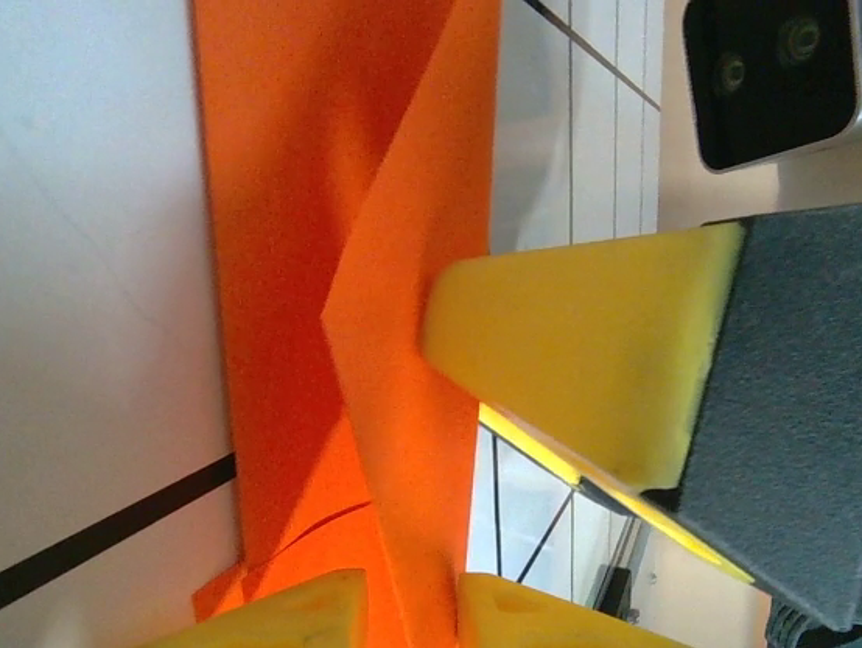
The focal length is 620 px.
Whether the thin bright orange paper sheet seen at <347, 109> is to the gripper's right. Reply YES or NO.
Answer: NO.
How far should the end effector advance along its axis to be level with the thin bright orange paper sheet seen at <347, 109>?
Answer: 5.1 cm.
